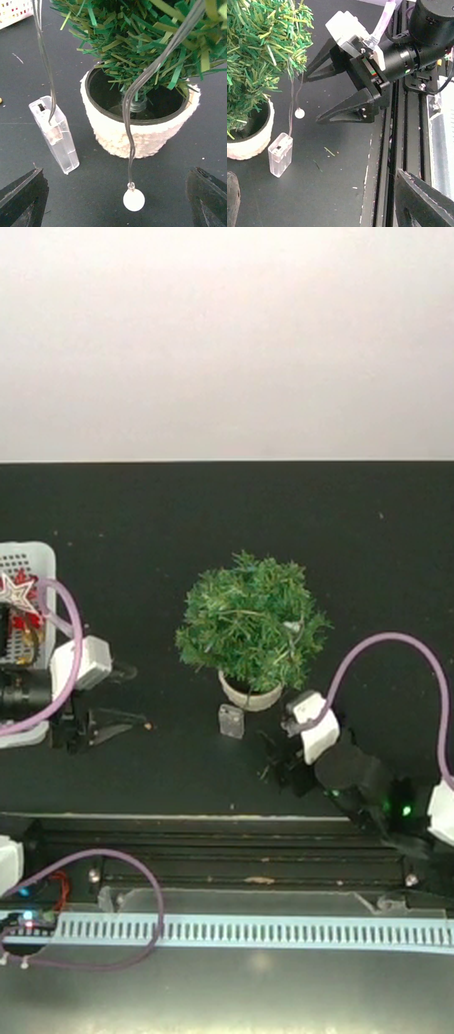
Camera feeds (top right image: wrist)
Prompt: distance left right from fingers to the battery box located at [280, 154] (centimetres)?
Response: Left by 4.9 cm.

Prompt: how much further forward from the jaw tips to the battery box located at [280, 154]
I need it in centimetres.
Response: Around 16.0 cm.

